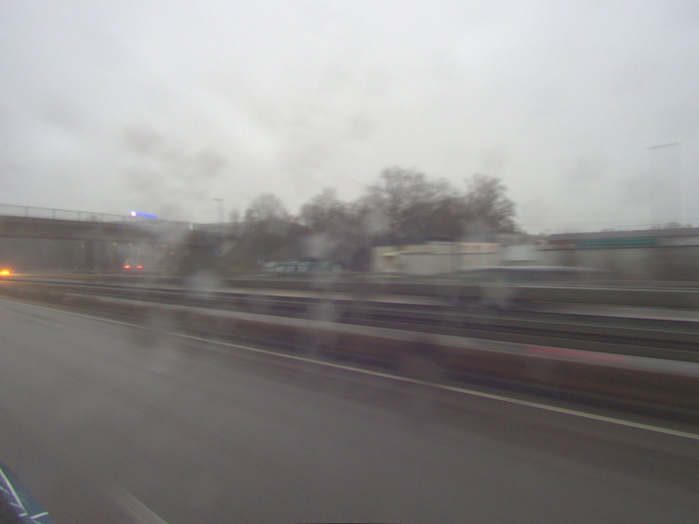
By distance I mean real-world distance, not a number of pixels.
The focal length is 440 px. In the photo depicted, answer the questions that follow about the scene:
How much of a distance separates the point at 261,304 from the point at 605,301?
635 cm

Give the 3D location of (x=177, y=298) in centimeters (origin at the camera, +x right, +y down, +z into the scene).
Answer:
(-465, 95, 1176)

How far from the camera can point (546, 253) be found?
29.0 m

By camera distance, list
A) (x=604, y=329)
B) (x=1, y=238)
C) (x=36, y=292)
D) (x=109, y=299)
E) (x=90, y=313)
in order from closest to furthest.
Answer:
(x=604, y=329)
(x=90, y=313)
(x=109, y=299)
(x=36, y=292)
(x=1, y=238)

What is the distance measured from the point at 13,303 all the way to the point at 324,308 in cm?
1850

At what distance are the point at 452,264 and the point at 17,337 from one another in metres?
9.14

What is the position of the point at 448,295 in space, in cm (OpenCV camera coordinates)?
(152, 50, 672)

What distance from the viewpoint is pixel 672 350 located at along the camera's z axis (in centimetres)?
460

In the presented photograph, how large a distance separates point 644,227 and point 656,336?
88.5 ft

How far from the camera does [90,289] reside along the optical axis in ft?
52.8

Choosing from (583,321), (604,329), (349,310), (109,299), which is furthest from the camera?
(109,299)

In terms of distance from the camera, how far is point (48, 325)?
1111 centimetres

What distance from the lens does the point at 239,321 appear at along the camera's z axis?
36.5 feet

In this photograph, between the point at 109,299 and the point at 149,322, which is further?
the point at 109,299

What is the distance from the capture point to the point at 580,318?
5622 millimetres

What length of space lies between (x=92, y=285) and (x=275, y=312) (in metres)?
13.0

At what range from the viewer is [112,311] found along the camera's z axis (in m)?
13.8

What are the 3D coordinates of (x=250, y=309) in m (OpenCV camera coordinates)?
(-2.14, 1.00, 9.44)

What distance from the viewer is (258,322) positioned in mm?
11161

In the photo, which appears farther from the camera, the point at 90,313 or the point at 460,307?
the point at 90,313

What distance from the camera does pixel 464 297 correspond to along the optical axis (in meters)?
6.50

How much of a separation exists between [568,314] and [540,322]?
0.76m

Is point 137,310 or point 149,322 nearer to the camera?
point 149,322
